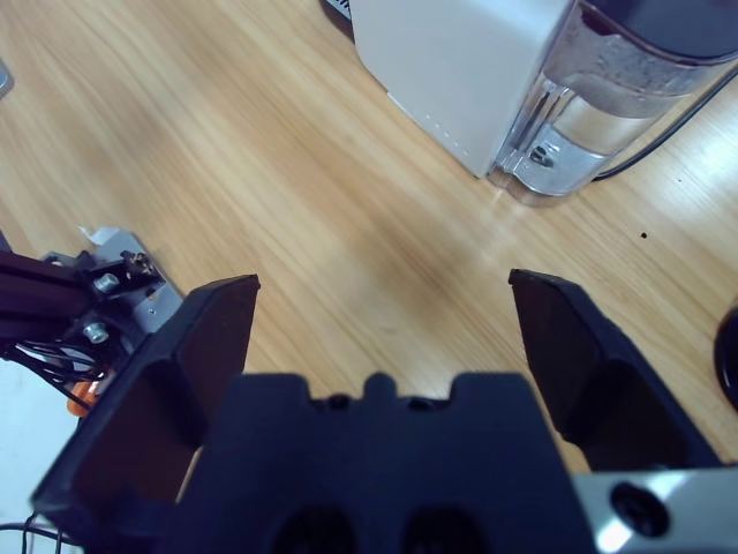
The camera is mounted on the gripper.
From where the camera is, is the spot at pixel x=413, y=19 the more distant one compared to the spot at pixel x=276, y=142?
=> no
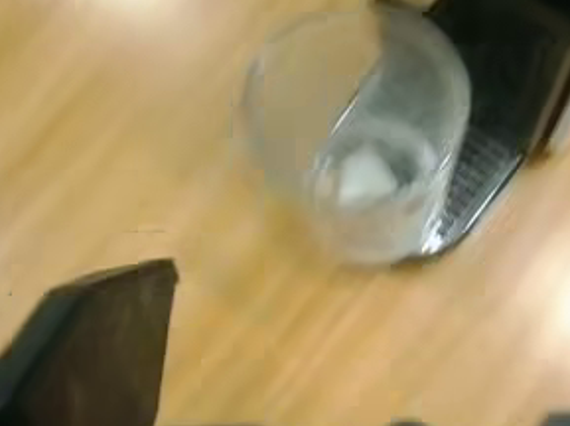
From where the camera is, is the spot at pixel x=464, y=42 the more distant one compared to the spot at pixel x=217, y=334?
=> no
